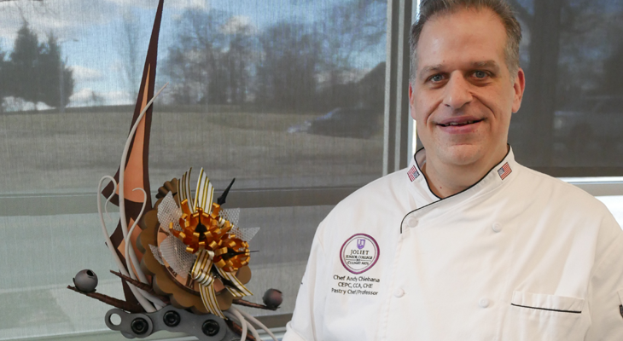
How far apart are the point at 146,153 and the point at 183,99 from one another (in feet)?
1.39

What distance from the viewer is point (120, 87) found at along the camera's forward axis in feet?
4.86

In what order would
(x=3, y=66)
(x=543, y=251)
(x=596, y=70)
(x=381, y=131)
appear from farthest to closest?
(x=596, y=70) > (x=381, y=131) > (x=3, y=66) > (x=543, y=251)

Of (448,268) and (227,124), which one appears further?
(227,124)

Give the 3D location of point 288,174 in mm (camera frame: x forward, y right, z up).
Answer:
(1676, -77, -13)

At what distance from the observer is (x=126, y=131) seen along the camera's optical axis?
1.48 meters

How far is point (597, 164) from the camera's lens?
2.17 meters

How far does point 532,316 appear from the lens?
0.93 metres

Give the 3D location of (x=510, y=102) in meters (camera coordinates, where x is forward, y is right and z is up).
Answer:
(1.02, 0.39, 0.13)

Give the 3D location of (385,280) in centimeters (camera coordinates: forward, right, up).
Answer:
(107, 15, -23)

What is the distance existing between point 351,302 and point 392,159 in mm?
825

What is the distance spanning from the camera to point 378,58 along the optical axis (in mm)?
1770

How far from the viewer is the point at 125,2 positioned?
1.46 metres

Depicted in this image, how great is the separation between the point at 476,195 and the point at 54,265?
1.17 m

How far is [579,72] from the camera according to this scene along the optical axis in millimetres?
2084

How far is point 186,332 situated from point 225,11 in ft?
3.12

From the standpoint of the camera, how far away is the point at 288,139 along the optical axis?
1.66m

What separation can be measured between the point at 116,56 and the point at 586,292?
131 cm

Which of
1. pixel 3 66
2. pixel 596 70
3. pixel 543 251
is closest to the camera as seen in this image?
pixel 543 251

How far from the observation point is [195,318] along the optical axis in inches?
43.9

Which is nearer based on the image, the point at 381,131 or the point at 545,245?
the point at 545,245

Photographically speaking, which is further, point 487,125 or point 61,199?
point 61,199

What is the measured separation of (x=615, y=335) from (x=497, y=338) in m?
0.21
